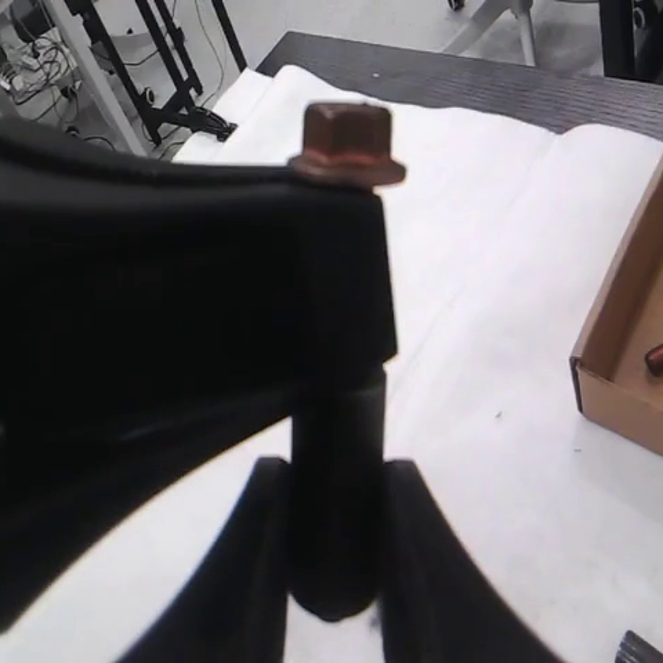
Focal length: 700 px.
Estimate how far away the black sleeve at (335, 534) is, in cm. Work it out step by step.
Real span ≈ 3.8 cm
Opposite edges: (331, 620), (343, 394)
Span in the image = √((343 - 331)² + (620 - 394)²) = 226 px
Depth = focal length · real span / span in the image = 700 · 3.8 / 226 = 11.8 cm
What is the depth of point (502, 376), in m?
0.398
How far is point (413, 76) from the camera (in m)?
0.633
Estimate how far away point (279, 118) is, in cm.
67.3
